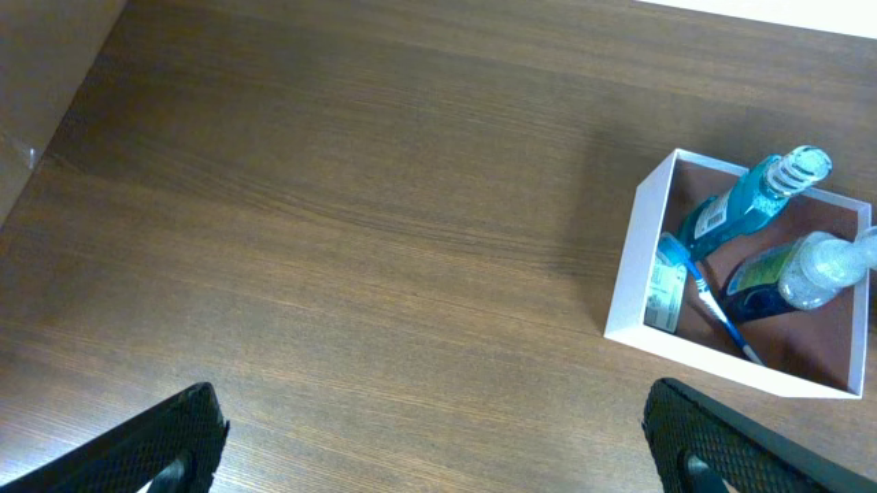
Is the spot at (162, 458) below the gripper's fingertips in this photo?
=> yes
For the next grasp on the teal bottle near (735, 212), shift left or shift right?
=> right
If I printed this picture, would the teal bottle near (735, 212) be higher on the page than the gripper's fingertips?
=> yes
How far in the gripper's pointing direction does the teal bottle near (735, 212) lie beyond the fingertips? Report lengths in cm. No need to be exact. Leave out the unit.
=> 31
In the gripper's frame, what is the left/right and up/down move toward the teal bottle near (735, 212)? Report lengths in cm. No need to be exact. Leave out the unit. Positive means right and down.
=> 27, 8
